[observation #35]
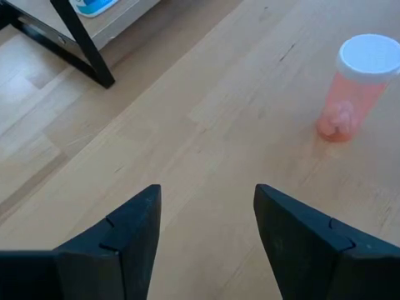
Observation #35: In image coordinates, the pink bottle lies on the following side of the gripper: right.
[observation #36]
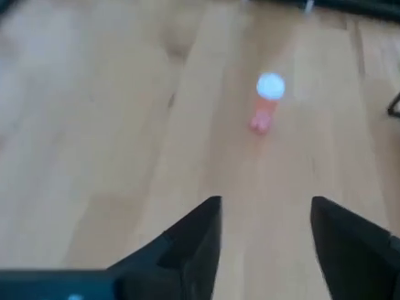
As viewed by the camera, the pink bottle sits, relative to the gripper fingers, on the right.
